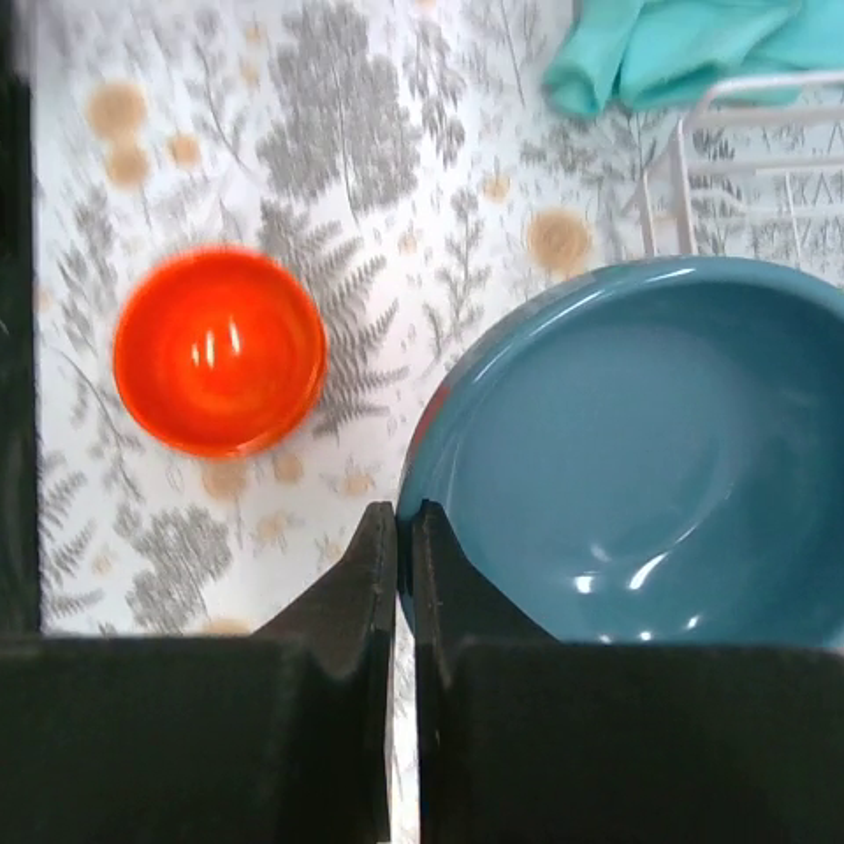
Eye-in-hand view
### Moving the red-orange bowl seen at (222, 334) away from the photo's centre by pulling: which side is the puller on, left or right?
Left

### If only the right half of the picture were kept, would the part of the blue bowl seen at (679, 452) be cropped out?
No

